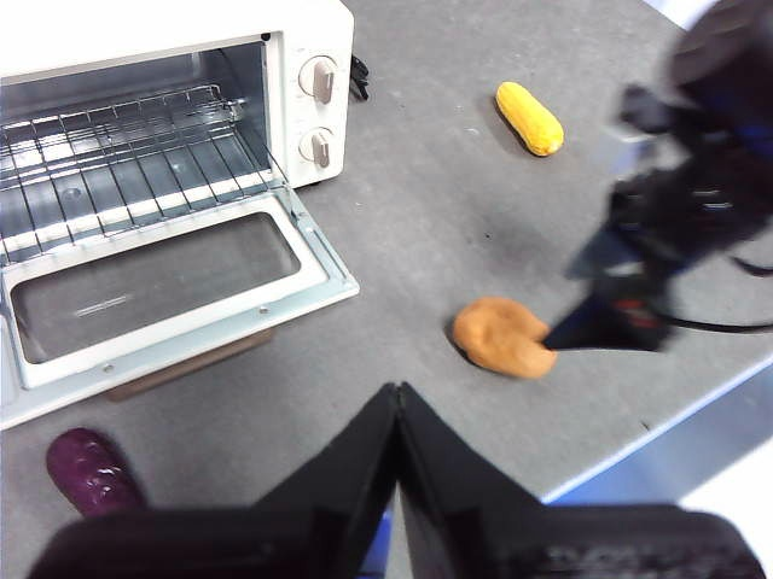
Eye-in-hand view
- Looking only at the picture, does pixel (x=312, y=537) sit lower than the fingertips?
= yes
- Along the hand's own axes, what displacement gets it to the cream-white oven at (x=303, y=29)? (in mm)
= left by 74, up by 112, forward by 376
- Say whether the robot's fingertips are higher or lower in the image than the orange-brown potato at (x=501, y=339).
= lower
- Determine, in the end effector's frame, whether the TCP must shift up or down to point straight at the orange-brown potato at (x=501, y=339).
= down
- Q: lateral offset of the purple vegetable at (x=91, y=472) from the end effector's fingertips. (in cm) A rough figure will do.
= left by 21
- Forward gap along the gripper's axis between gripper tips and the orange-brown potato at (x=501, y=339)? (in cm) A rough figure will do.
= 32
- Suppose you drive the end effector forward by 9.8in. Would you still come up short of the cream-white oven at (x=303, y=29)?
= yes
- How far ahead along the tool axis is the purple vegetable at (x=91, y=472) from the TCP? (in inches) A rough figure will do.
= 8
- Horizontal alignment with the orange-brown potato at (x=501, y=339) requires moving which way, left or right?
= right
